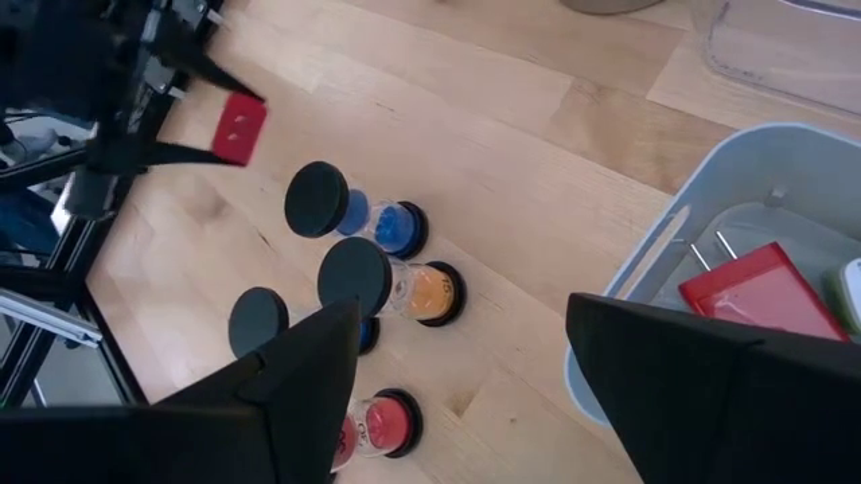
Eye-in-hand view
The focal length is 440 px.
how far forward must the claw go to be level with the grey tray at (700, 256)
The grey tray at (700, 256) lies ahead of the gripper tips, along the gripper axis, by 12.1 cm.
Would you say the grey tray at (700, 256) is left or right of the gripper?
The lateral correction needed for the grey tray at (700, 256) is to the right.
